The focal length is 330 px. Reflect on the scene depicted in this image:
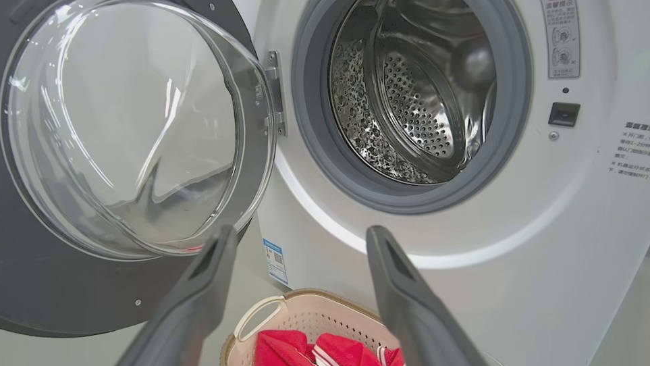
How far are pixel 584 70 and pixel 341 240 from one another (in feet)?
1.20

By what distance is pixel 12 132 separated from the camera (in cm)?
25.5

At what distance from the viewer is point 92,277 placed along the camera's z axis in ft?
1.01

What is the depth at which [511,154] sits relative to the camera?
15.21 inches

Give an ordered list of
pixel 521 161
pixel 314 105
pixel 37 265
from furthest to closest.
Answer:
pixel 314 105 > pixel 521 161 > pixel 37 265

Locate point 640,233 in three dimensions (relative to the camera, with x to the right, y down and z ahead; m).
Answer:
(0.288, 0.046, 0.321)

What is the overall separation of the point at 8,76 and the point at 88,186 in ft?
0.35

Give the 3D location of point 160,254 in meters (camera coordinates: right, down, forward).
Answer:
(-0.193, 0.082, 0.365)

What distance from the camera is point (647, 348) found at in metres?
0.61

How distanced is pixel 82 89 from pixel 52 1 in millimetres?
71

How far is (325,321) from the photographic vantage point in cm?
56.4

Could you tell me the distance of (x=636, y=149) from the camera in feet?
1.00

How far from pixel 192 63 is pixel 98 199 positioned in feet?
0.61

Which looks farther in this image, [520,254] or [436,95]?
[436,95]

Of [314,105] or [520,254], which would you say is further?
[314,105]

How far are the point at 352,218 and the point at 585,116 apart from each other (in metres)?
0.32

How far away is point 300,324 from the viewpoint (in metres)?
0.57

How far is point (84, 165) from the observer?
298mm

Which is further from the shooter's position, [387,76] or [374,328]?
[387,76]

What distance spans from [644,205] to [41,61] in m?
0.54

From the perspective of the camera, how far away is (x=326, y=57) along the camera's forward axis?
572mm

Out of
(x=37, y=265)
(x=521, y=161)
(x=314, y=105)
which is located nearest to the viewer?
(x=37, y=265)

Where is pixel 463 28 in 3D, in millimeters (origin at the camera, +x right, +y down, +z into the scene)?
(272, -305, 737)
